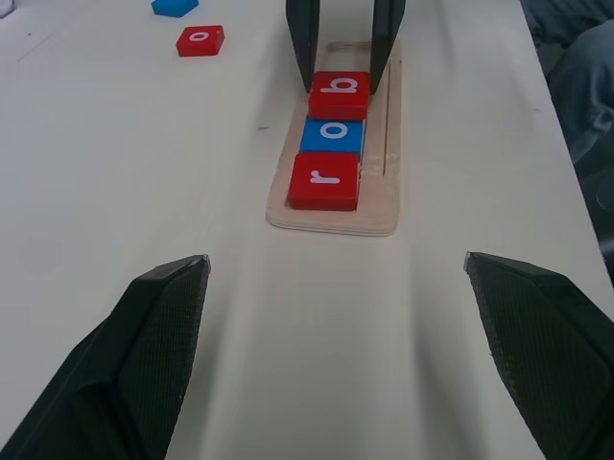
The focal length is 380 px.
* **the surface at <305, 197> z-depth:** 17 cm
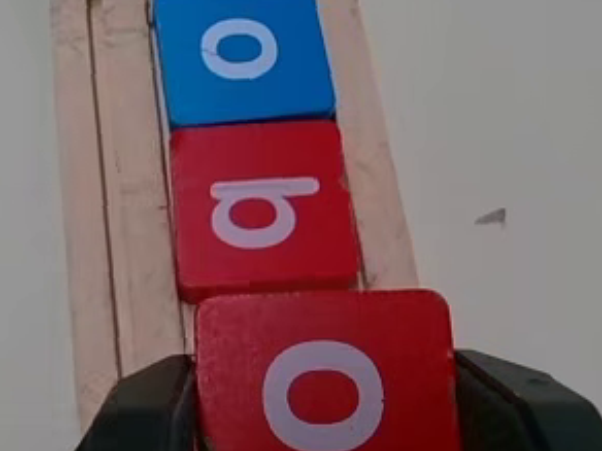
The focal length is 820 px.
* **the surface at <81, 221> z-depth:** 16 cm
